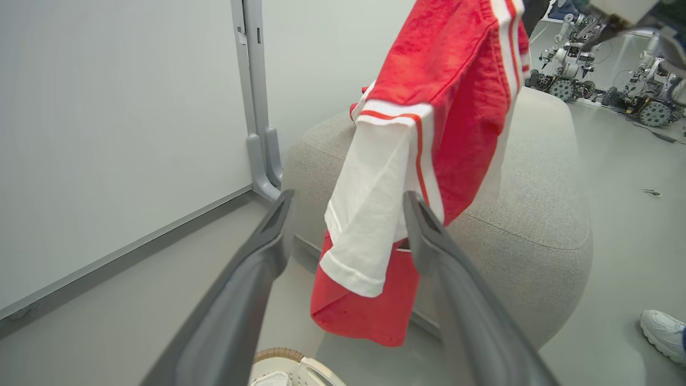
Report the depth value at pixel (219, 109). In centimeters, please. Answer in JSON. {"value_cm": 63}
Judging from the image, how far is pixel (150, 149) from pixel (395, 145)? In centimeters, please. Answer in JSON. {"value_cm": 59}
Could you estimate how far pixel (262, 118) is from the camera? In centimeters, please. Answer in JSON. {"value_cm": 75}
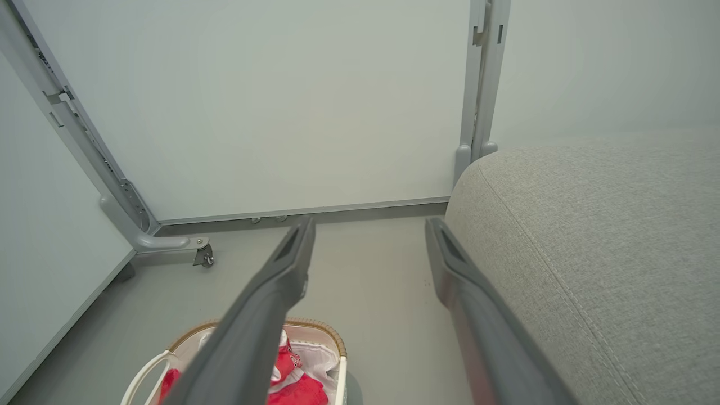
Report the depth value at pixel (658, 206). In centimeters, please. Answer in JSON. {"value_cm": 27}
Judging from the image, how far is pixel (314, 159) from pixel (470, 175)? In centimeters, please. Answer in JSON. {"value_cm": 43}
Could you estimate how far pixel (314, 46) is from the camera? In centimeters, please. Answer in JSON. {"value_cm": 60}
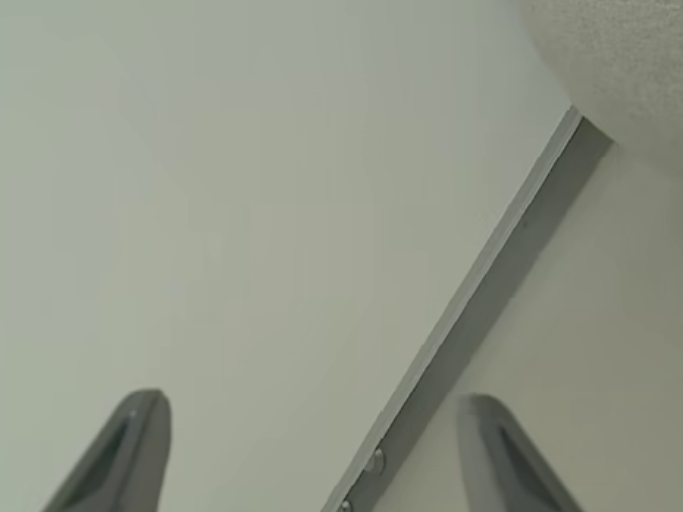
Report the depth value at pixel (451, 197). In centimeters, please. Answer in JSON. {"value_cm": 77}
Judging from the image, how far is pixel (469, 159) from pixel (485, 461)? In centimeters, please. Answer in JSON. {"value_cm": 68}
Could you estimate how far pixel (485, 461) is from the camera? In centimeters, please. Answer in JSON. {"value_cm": 9}
